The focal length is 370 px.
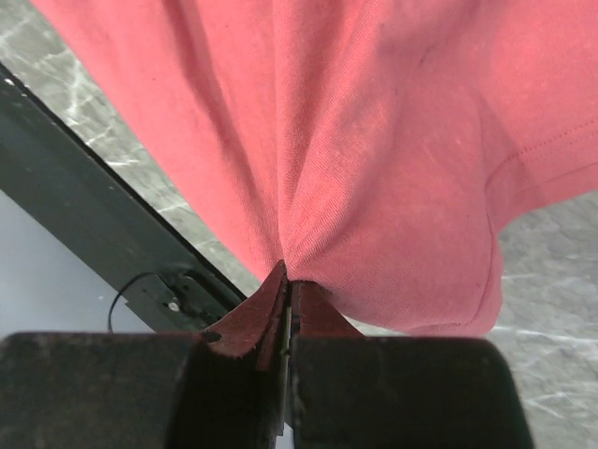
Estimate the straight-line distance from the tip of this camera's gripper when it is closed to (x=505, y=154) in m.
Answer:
0.124

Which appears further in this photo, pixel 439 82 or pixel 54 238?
pixel 54 238

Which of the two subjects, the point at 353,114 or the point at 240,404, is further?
the point at 353,114

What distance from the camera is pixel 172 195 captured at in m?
0.284

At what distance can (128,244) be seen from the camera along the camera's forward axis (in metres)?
0.326

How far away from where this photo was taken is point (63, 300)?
1.356ft

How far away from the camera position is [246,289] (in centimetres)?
31.3

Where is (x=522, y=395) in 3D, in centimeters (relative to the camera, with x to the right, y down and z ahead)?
(16.5, 13.2, 27.7)

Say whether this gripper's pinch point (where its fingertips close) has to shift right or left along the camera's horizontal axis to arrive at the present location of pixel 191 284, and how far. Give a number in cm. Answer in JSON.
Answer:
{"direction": "left", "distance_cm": 9.5}

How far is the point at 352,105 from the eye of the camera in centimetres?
13.2

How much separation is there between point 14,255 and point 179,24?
14.13 inches

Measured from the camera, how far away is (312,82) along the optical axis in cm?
13.9

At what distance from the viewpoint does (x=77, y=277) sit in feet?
1.252

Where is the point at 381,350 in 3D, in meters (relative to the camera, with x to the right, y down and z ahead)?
(0.007, 0.011, 0.033)

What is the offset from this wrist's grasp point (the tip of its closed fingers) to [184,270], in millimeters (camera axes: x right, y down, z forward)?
(-100, 23, 169)

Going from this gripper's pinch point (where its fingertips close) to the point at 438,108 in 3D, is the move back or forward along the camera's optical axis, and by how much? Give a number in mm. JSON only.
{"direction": "forward", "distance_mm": 20}

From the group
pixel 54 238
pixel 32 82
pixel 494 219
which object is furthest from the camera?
pixel 54 238

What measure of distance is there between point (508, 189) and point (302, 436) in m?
0.200

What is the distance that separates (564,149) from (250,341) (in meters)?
0.184

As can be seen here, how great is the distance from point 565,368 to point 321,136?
0.250 metres

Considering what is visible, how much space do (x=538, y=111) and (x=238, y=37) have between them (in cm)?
15.0

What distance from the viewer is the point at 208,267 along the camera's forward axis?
31.3 centimetres

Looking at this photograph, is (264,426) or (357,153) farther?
(357,153)

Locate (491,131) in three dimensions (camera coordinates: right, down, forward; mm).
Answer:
(91, -45, 179)

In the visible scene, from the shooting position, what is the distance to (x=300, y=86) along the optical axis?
0.454 ft

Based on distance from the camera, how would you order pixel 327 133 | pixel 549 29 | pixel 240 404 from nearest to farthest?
pixel 240 404, pixel 327 133, pixel 549 29

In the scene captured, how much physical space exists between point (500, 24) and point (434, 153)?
60 millimetres
